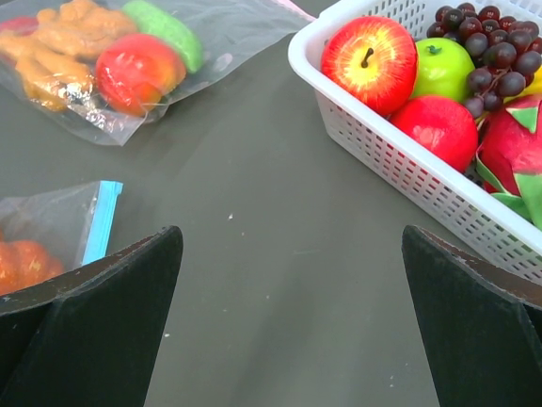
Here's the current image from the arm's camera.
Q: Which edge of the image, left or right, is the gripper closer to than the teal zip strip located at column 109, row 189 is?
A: right
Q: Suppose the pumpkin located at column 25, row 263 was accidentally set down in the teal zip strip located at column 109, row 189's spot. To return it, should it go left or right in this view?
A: left
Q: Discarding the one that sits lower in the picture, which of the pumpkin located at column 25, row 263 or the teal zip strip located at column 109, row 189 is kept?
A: the teal zip strip
